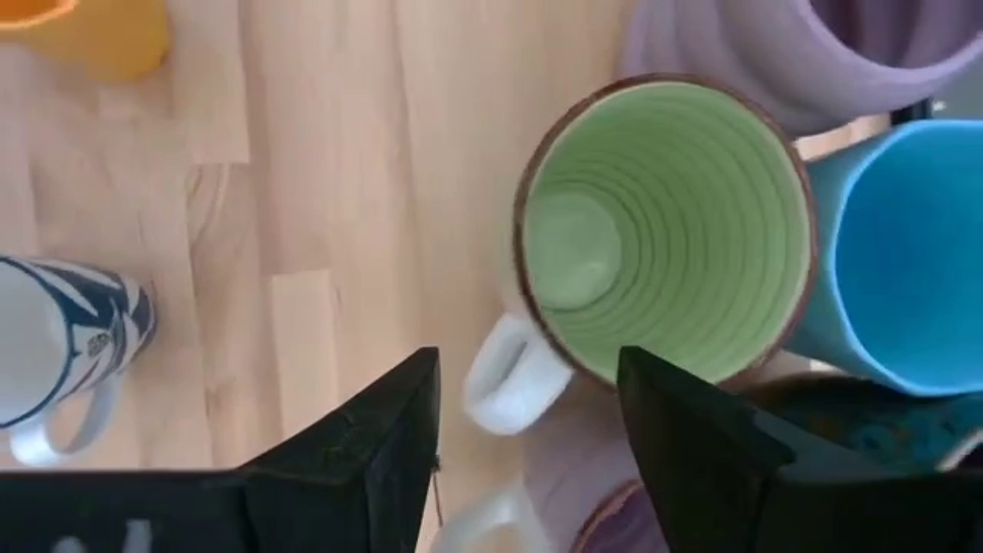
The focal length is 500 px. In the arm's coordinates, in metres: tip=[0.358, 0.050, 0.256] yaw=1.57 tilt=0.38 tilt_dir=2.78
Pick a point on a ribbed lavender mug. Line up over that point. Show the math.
Ribbed lavender mug: pixel (834, 60)
Where the gripper would land: (451, 305)
Gap right in the picture ≈ 0.096 m
Gap up in the picture ≈ 0.083 m
Picture right, in the arm's axes = (cos(yaw), sin(yaw)) = (cos(1.57), sin(1.57)) = (0.001, 1.000)
Picture up, in the arm's axes = (-sin(yaw), cos(yaw)) = (-1.000, 0.001)
Move = gap right × picture right + gap up × picture up = 0.096 × (0.001, 1.000) + 0.083 × (-1.000, 0.001) = (-0.083, 0.096) m
Target = tip + move = (0.358, 0.050) + (-0.083, 0.096) = (0.275, 0.146) m
Distance to move = √((-0.083)² + 0.096²) = 0.127 m
Lined up before moving (within 0.02 m)? 0.127 ≥ 0.02, so no
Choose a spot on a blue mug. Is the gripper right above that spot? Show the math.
Blue mug: pixel (893, 321)
Where the gripper would land: (451, 305)
Gap right in the picture ≈ 0.167 m
Gap up in the picture ≈ 0.002 m
Picture right, in the arm's axes = (cos(yaw), sin(yaw)) = (cos(1.57), sin(1.57)) = (0.001, 1.000)
Picture up, in the arm's axes = (-sin(yaw), cos(yaw)) = (-1.000, 0.001)
Move = gap right × picture right + gap up × picture up = 0.167 × (0.001, 1.000) + 0.002 × (-1.000, 0.001) = (-0.002, 0.167) m
Target = tip + move = (0.358, 0.050) + (-0.002, 0.167) = (0.356, 0.217) m
Distance to move = √((-0.002)² + 0.167²) = 0.167 m
Lined up (within 0.02 m)? 0.167 ≥ 0.02, so no
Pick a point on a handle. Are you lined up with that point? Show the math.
Handle: pixel (39, 453)
Where the gripper would land: (451, 305)
Gap right in the picture ≈ -0.213 m
Gap up in the picture ≈ -0.068 m
Picture right, in the arm's axes = (cos(yaw), sin(yaw)) = (cos(1.57), sin(1.57)) = (0.001, 1.000)
Picture up, in the arm's axes = (-sin(yaw), cos(yaw)) = (-1.000, 0.001)
Move = gap right × picture right + gap up × picture up = -0.213 × (0.001, 1.000) + (-0.068) × (-1.000, 0.001) = (0.068, -0.213) m
Target = tip + move = (0.358, 0.050) + (0.068, -0.213) = (0.426, -0.163) m
Distance to move = √(0.068² + (-0.213)²) = 0.224 m
Lined up (within 0.02 m)? 0.224 ≥ 0.02, so no
